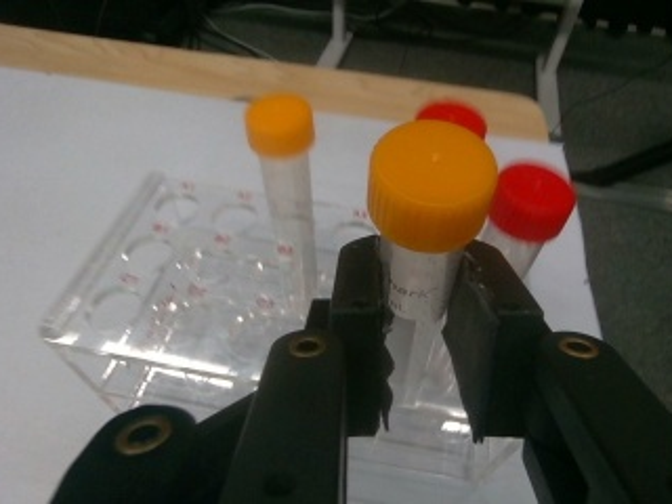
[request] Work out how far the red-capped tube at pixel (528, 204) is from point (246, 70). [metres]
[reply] 0.369 meters
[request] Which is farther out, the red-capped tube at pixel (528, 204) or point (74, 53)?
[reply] point (74, 53)
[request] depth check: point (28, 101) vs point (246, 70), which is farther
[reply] point (246, 70)
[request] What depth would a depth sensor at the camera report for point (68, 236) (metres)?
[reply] 0.268 meters
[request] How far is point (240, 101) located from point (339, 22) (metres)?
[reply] 1.382 meters
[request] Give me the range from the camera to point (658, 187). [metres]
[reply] 1.184 meters
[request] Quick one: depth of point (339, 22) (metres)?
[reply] 1.559 meters
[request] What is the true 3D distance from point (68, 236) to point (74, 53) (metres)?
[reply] 0.255 meters
